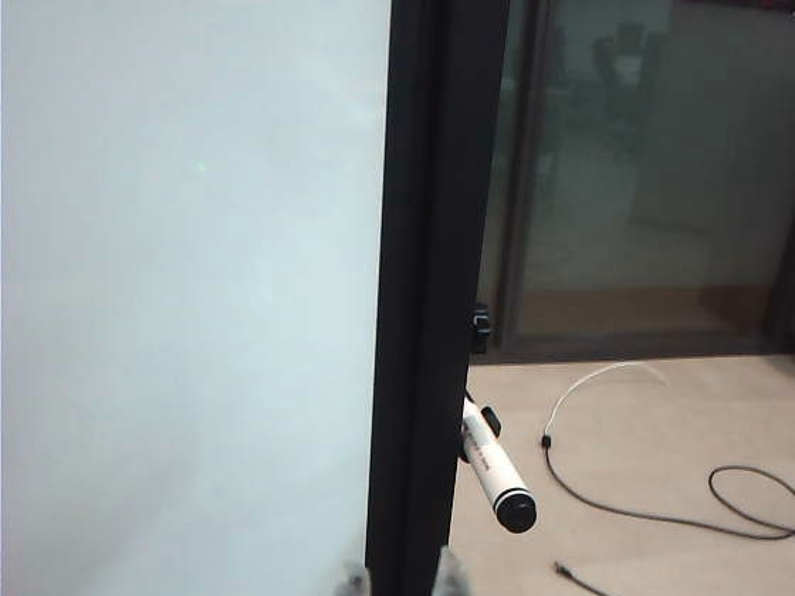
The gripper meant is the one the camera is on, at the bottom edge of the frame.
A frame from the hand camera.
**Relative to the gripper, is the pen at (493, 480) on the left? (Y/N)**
N

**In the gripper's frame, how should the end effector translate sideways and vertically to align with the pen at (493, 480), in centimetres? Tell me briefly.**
Go 1.8 centimeters to the right and 9.4 centimeters down.

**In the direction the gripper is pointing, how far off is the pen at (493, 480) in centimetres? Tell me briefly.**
That'd be 12.1 centimeters.

